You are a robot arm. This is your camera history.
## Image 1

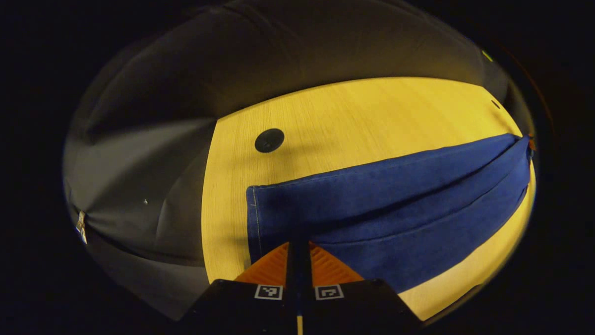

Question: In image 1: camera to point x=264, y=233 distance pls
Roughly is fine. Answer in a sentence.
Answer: I'd estimate 19cm.

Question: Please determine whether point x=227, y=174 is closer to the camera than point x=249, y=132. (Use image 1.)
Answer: Yes.

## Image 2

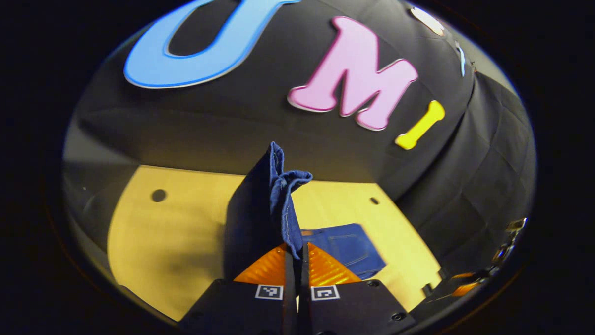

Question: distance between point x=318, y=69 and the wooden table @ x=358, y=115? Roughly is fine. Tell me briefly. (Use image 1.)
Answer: 14cm

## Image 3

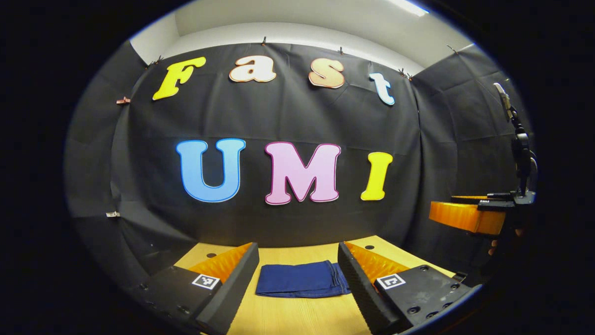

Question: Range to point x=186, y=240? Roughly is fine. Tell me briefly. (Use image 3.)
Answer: Looks like 66cm.

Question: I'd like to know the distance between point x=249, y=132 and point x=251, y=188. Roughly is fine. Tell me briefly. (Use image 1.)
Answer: approx 14cm

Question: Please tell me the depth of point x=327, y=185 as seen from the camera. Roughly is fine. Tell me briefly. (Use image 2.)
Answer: 64cm from the camera.

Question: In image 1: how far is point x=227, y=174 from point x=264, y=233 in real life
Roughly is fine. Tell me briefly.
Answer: Somewhere around 14cm.

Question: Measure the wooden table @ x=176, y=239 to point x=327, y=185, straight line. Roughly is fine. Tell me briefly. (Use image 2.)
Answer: Straight line: 58cm.

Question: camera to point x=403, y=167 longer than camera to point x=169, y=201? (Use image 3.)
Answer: Yes.

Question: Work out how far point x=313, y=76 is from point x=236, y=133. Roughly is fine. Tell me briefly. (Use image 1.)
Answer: approx 22cm

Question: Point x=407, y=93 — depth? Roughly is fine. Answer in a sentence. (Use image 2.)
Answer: I'd estimate 36cm.

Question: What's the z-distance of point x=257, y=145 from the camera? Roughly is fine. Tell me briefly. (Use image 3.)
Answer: Maybe 68cm.

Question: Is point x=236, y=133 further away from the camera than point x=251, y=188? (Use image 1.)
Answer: Yes.

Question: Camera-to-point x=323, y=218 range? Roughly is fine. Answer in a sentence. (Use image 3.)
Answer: That's 73cm.

